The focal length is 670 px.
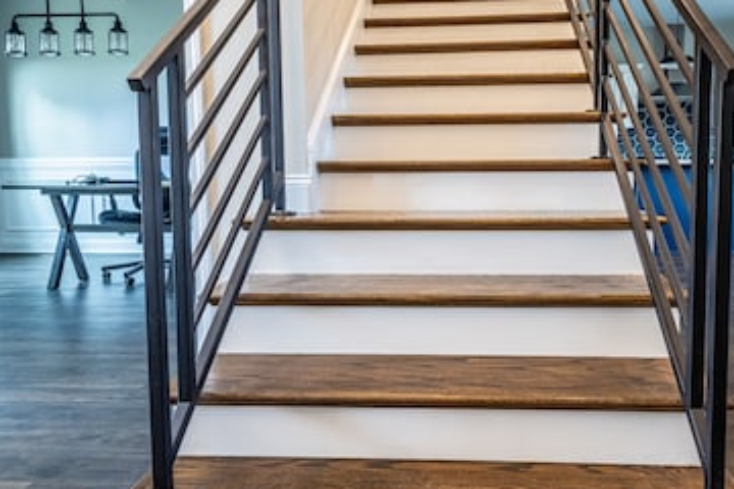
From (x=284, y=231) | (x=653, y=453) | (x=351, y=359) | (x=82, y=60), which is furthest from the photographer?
(x=82, y=60)

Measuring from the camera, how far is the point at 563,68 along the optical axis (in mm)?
2880

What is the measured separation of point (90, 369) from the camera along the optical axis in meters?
3.09

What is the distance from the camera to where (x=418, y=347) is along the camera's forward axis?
1.86m

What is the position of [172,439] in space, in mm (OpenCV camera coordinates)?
(-407, 412, 1520)

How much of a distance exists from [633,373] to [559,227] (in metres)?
0.54

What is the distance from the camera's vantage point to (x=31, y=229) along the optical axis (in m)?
7.05

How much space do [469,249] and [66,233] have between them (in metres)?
3.93

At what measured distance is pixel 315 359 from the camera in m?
1.86

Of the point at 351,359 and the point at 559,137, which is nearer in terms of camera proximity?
the point at 351,359

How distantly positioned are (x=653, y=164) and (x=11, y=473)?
6.60 feet

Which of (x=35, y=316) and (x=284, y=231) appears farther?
(x=35, y=316)

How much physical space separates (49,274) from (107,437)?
3592mm

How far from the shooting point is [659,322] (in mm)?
1667

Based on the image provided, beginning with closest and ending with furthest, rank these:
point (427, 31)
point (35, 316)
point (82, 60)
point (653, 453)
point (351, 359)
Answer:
1. point (653, 453)
2. point (351, 359)
3. point (427, 31)
4. point (35, 316)
5. point (82, 60)

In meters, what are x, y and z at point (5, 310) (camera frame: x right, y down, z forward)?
(-2.18, 0.39, 4.40)

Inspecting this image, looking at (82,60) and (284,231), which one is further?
(82,60)

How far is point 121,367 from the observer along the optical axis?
3.09m

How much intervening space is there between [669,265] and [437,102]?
149 centimetres

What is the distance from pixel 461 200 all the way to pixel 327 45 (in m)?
0.87

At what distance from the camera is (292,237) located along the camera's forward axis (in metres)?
2.17

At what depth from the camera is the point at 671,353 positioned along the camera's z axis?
58.0 inches

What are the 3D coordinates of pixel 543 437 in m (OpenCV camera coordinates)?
(0.41, 0.45, 1.56)
